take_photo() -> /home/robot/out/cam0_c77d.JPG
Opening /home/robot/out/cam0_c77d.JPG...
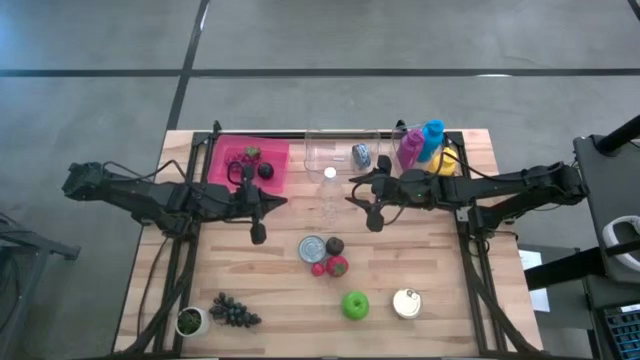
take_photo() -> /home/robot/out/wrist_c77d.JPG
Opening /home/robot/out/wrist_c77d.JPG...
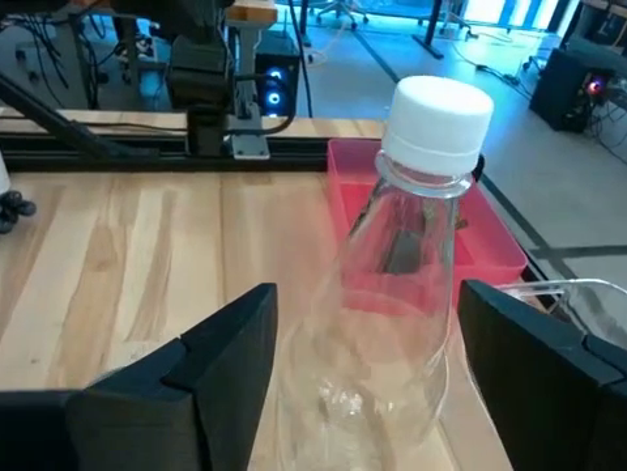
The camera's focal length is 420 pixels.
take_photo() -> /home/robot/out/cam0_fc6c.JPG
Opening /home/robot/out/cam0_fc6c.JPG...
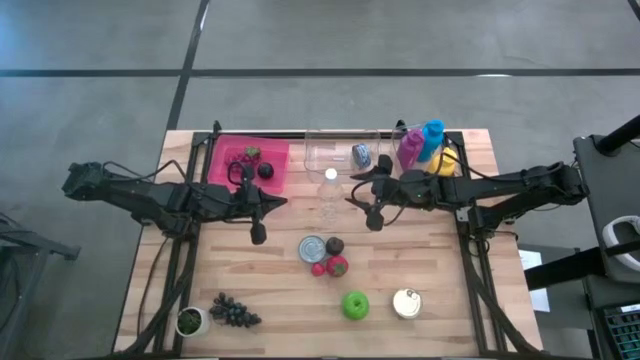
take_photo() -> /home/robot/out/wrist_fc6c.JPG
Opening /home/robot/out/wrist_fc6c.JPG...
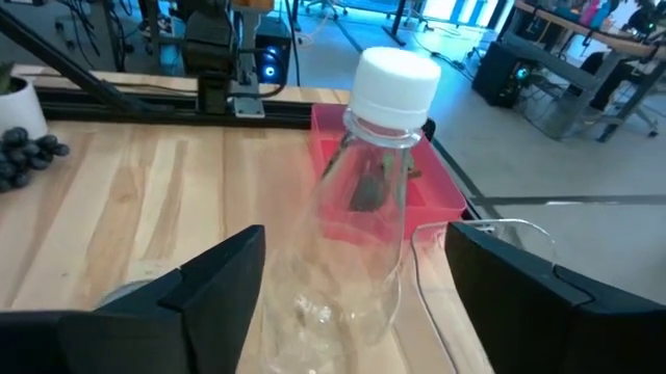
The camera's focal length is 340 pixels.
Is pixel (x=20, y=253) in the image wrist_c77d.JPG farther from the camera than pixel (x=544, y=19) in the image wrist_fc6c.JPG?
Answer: No
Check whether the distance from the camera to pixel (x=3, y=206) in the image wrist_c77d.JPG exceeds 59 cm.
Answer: No
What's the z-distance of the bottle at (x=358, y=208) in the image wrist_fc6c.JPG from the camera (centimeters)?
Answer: 15
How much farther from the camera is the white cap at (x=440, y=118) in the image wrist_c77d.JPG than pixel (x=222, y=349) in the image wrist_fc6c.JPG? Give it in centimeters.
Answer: 4
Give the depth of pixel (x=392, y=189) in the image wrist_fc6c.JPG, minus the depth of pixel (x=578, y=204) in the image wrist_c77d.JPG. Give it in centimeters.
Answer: -216
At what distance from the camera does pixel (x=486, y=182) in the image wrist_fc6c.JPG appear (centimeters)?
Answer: 220
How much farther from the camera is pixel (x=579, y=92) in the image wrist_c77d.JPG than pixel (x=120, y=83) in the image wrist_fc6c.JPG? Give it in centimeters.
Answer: 236
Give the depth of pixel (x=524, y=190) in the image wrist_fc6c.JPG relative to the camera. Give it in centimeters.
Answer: 221
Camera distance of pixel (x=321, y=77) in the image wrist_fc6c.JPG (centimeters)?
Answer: 303
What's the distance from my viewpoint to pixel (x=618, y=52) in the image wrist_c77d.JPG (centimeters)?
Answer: 299
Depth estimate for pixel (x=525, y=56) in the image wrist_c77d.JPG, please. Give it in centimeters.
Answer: 433
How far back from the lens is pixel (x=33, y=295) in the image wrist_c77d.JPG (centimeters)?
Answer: 41
